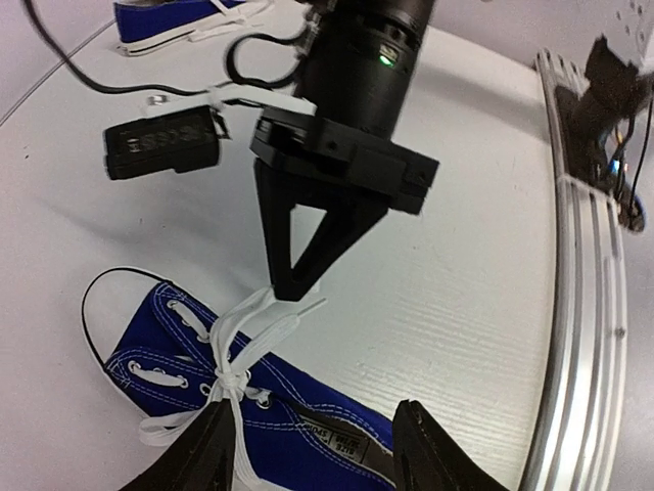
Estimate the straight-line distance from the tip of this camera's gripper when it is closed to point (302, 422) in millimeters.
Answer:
98

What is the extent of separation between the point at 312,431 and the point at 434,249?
7.11 inches

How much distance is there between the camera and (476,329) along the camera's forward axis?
0.834 feet

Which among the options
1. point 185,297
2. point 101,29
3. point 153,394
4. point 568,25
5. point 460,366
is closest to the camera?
point 153,394

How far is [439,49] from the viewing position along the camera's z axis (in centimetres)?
44.2

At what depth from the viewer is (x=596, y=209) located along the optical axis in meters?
0.311

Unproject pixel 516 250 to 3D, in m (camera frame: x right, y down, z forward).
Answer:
(0.187, 0.011, 0.292)

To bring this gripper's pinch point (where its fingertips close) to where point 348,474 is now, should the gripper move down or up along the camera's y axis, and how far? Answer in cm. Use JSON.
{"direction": "down", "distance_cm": 7.7}

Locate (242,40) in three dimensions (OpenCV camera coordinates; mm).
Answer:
(-102, -268, 413)

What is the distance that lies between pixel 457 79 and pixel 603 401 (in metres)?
0.412

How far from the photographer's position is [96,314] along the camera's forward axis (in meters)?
0.198

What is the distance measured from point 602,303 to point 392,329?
22.1cm

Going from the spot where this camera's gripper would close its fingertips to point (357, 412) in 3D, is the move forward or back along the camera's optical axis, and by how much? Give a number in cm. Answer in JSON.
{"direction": "forward", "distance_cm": 7.2}

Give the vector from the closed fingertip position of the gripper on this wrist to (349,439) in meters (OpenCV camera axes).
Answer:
(0.017, 0.055, 0.071)

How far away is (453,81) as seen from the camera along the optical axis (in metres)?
0.404

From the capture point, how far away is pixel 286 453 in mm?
171

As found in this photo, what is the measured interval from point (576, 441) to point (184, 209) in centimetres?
39.2

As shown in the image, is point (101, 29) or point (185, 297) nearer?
point (185, 297)

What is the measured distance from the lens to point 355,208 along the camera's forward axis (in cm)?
17.4

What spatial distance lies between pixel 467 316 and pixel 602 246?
19.5cm

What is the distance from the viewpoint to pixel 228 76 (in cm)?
37.1

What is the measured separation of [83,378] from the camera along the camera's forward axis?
210 millimetres

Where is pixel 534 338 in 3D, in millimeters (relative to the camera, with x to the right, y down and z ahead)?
(187, 86, 253)

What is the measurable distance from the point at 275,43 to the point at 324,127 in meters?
0.367

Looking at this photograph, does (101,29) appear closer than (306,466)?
No

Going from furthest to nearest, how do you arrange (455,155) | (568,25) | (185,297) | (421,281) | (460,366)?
(568,25) > (455,155) > (421,281) > (460,366) > (185,297)

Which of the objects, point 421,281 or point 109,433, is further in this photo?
point 421,281
